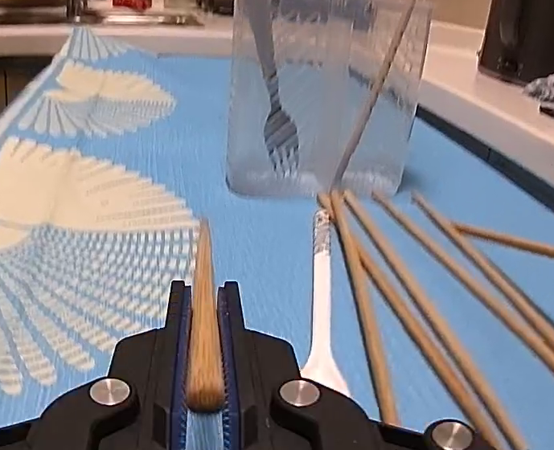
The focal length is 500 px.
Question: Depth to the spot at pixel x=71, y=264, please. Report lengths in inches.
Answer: 9.9 inches

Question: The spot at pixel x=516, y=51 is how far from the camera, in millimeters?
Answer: 675 millimeters

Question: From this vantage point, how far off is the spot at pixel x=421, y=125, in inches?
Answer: 23.8 inches

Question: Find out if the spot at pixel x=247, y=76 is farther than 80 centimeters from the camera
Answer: no

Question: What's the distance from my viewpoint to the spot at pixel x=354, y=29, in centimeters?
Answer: 32.5 centimeters

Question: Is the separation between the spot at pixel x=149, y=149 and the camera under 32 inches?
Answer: yes

